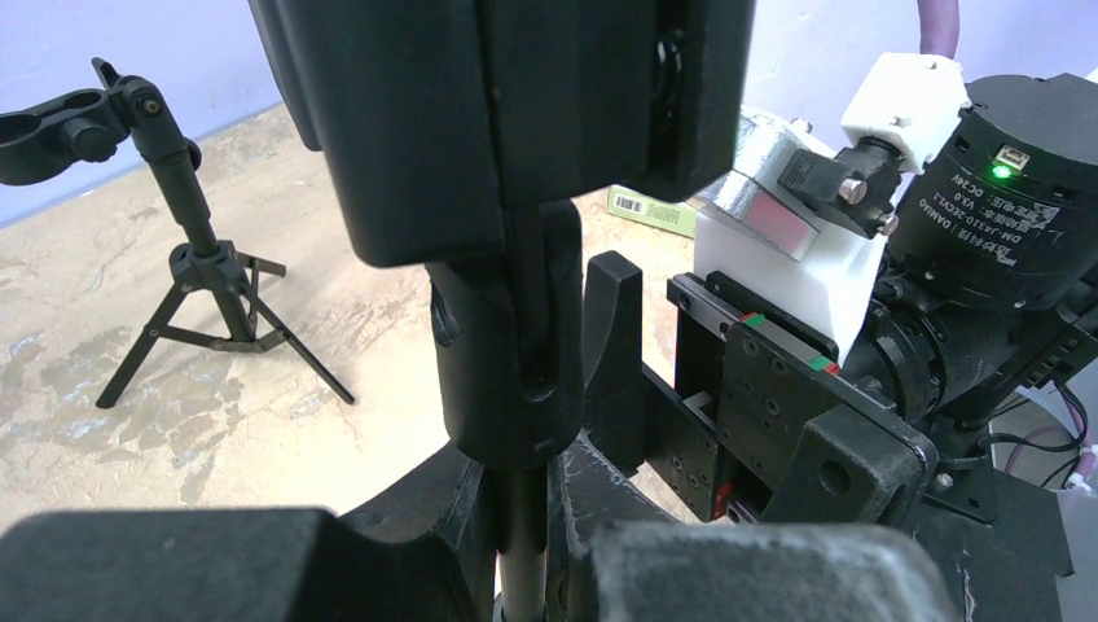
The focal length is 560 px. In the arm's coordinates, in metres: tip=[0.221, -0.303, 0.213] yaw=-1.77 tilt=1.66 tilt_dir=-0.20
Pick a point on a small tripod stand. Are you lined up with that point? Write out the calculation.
Small tripod stand: pixel (74, 128)
Spot straight below the gripper: below the picture
Error right in the picture ≈ -0.203 m
Error up in the picture ≈ 0.142 m
Picture right, in the arm's axes = (cos(yaw), sin(yaw)) = (cos(-1.77), sin(-1.77)) = (-0.198, -0.980)
Picture up, in the arm's axes = (-sin(yaw), cos(yaw)) = (0.980, -0.198)
Move = error right * picture right + error up * picture up = -0.203 * (-0.198, -0.980) + 0.142 * (0.980, -0.198) = (0.179, 0.171) m
New position = tip + move = (0.221, -0.303) + (0.179, 0.171) = (0.400, -0.132) m
Distance to move = sqrt(0.179^2 + 0.171^2) = 0.248 m
Lined up (within 0.02 m)? 0.248 >= 0.02, so no
